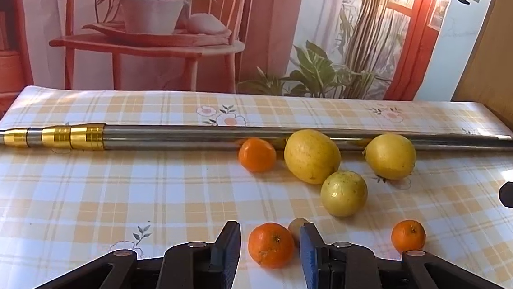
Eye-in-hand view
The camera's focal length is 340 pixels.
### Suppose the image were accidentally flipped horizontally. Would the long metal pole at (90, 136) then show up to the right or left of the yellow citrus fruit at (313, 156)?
right

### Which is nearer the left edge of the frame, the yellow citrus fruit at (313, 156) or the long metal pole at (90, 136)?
the long metal pole

